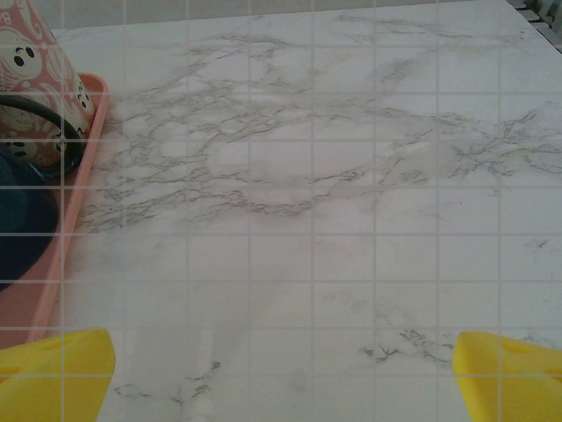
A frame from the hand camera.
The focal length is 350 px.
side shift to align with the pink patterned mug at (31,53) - 13.9 centimeters to the left
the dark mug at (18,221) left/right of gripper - left
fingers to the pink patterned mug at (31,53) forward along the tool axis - 13.7 centimeters
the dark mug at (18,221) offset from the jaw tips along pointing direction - 8.2 centimeters
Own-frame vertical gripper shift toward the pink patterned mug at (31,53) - up
